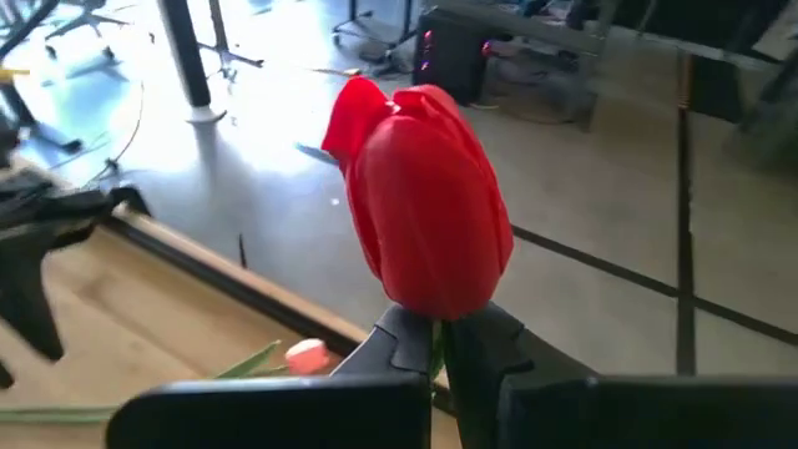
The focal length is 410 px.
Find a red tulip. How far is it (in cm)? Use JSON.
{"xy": [403, 144], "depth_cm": 7.3}
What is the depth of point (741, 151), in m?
2.775
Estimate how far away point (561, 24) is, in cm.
281.6
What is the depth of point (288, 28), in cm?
358.5
